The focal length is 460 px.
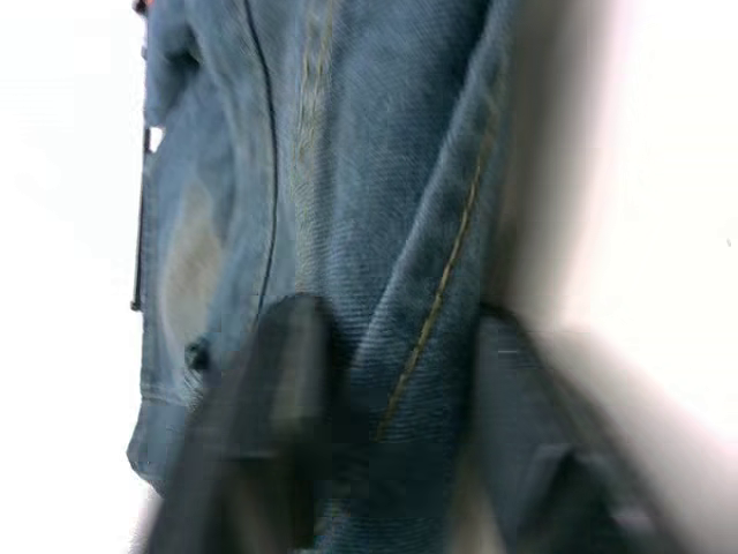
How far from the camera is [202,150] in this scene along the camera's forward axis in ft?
0.668

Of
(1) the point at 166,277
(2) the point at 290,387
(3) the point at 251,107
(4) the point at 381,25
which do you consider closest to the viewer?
(2) the point at 290,387

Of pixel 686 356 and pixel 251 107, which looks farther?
pixel 251 107

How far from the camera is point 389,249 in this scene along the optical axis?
8.4cm

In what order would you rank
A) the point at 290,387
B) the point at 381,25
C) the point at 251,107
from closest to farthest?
the point at 290,387 < the point at 381,25 < the point at 251,107

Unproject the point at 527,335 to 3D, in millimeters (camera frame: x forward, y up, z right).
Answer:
(81, -11, 28)

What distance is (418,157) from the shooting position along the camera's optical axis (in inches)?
3.31

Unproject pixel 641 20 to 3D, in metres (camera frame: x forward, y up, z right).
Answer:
(0.075, 0.043, 0.046)

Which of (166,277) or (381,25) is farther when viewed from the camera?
(166,277)

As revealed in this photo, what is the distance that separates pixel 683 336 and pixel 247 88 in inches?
5.46

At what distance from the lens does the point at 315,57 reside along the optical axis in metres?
0.104

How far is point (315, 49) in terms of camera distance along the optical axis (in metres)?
0.105

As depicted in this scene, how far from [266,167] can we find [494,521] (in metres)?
0.120

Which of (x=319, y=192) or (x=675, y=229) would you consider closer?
(x=675, y=229)

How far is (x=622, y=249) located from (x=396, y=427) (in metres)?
0.050

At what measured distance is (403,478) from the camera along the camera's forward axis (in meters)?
0.082

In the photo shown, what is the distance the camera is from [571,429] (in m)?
0.061

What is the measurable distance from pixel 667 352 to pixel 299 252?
75 mm

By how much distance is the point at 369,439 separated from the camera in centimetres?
8.0

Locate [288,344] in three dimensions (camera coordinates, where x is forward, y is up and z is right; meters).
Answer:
(0.073, -0.011, -0.013)

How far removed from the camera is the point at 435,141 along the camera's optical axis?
84 millimetres

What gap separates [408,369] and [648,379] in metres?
0.039

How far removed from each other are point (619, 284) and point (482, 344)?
25mm
